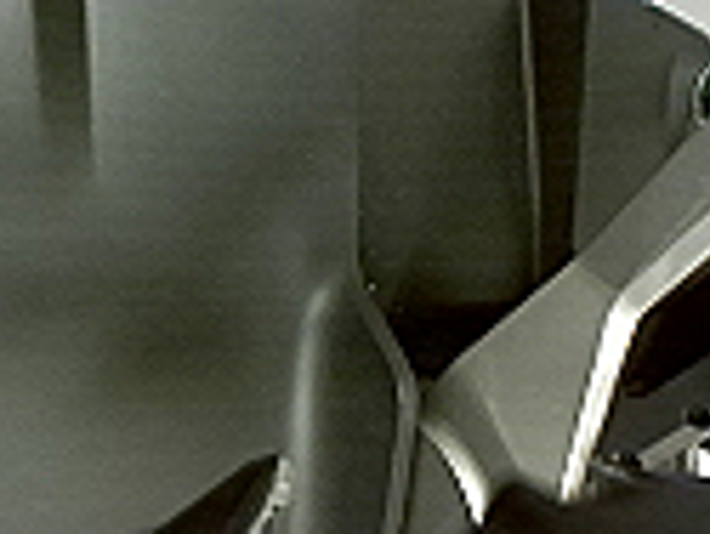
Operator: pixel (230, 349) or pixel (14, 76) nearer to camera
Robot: That would be pixel (14, 76).
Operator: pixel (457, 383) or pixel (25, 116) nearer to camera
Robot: That would be pixel (25, 116).
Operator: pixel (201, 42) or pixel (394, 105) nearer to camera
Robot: That would be pixel (201, 42).
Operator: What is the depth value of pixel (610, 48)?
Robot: Looks like 14.4 inches.
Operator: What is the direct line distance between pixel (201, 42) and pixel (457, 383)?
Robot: Looks like 7.1 inches.
